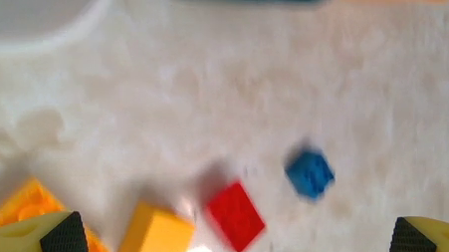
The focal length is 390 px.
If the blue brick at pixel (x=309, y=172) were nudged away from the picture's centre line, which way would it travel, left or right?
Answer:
right
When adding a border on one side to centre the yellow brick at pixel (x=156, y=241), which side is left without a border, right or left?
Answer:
right
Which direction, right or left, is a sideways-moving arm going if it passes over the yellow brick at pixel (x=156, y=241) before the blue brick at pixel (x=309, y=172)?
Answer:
right
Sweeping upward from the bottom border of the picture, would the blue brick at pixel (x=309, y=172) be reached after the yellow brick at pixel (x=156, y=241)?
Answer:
yes
